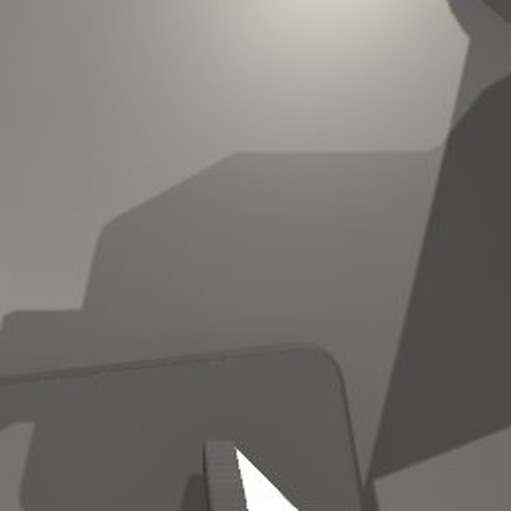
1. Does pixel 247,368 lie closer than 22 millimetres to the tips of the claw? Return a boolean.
False
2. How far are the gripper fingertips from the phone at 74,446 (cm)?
0.8 centimetres
